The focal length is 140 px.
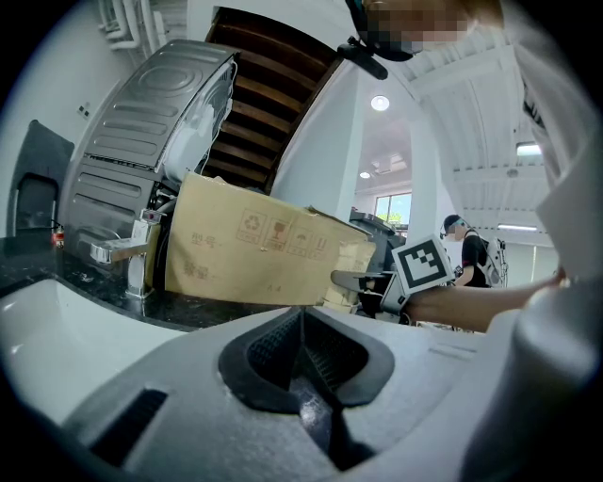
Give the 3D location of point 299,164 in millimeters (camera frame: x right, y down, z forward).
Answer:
(-19, -752, 1384)

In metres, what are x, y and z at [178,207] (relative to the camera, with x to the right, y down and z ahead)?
(-0.261, -0.062, 0.246)

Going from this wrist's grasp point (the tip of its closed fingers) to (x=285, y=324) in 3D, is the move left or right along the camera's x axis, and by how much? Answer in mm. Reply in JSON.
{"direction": "left", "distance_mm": 17}

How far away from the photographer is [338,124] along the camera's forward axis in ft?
2.805

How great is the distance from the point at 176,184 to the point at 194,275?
0.529 meters

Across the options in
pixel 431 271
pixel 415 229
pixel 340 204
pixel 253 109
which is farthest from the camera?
pixel 253 109

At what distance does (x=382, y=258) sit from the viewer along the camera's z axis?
1.067 metres

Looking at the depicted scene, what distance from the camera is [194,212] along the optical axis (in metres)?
0.257

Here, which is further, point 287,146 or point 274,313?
point 287,146

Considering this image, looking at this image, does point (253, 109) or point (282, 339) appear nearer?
point (282, 339)

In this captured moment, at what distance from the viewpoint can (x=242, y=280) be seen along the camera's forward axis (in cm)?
31.5

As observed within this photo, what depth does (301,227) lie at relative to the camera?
0.339 meters

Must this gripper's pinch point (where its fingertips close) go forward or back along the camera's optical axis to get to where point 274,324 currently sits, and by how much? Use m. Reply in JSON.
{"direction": "back", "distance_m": 0.035}

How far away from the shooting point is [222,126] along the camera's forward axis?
1.285m

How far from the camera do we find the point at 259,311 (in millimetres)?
315

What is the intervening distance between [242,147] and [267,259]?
189.7 cm

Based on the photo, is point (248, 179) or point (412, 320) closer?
point (412, 320)

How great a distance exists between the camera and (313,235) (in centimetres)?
35.6

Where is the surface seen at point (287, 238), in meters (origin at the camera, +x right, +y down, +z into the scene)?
(-0.031, 0.005, 0.333)

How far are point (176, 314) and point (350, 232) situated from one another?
1.500 feet

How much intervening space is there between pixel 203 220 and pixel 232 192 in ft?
0.279

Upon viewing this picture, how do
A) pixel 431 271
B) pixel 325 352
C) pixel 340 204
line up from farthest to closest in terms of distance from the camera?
pixel 340 204 > pixel 431 271 > pixel 325 352

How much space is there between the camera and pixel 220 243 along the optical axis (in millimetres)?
285

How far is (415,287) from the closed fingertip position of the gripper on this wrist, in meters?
0.142

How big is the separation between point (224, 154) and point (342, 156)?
165.2 cm

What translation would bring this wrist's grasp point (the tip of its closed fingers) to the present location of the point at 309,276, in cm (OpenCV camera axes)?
(1.5, 5.6, 27.2)

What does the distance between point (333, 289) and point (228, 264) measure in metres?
0.233
